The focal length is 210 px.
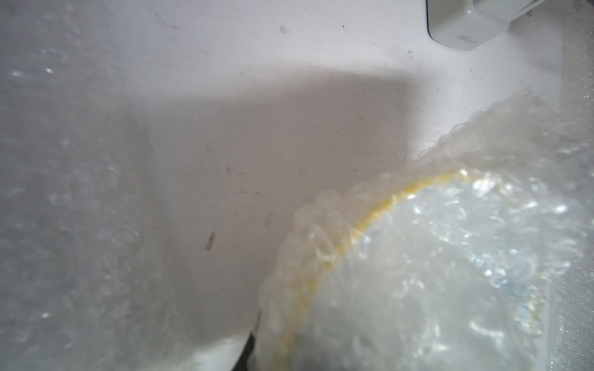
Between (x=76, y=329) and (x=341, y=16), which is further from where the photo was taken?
(x=341, y=16)

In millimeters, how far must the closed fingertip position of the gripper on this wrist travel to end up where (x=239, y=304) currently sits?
29

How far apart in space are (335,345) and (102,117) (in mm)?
112

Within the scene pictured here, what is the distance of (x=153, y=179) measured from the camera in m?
0.086

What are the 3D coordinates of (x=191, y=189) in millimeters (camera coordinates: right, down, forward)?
(-45, 3, 91)

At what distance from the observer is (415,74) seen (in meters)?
0.138

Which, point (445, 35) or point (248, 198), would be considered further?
point (445, 35)

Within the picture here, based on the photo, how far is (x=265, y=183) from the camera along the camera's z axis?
103 millimetres

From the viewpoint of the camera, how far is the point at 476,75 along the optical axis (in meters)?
0.163

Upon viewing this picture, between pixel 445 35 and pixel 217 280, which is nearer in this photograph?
pixel 217 280

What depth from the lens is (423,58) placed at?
5.55 inches

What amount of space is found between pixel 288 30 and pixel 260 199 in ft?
0.264

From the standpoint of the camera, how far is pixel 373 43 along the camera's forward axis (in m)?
0.124

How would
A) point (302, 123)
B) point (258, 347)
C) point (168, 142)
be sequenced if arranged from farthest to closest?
point (302, 123), point (168, 142), point (258, 347)

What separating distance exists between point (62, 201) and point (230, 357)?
0.309ft

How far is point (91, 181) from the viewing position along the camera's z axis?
79 mm

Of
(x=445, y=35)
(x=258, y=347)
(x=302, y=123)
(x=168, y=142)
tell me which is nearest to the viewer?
(x=258, y=347)

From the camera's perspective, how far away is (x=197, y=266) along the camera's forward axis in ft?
0.306

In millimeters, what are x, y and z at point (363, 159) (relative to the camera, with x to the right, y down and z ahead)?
(40, -12, 123)

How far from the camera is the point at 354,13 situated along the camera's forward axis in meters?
0.119

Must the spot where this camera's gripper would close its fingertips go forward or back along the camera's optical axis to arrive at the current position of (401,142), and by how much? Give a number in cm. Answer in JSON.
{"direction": "forward", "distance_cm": 3.9}

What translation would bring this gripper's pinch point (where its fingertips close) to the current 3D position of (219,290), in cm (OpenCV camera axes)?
(-3.6, -0.3, 0.2)

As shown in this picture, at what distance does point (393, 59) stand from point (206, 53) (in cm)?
11.0

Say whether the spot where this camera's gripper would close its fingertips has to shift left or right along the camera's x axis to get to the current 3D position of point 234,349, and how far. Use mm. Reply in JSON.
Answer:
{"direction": "left", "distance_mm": 30}

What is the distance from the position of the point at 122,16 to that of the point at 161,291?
10.5cm

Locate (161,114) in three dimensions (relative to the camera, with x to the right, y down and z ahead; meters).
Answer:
(-0.055, -0.026, 0.086)
